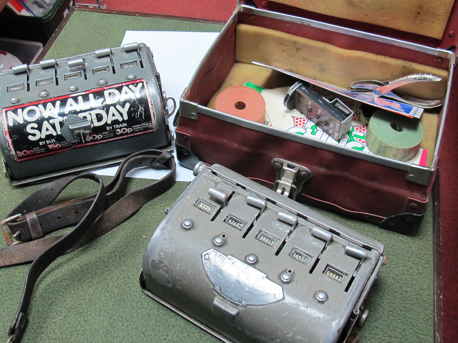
Let me know the length of the orange ticket roll at (x=242, y=103). Give it in centimeters. Answer: 6.4 centimeters
Give me the width of the green ticket roll at (x=394, y=135), please. Give it in centimeters. Answer: 6.7 centimeters
Can you estimate how wide the case latch clasp at (x=289, y=177) actually is (centimeters)? Answer: 4.7 centimeters
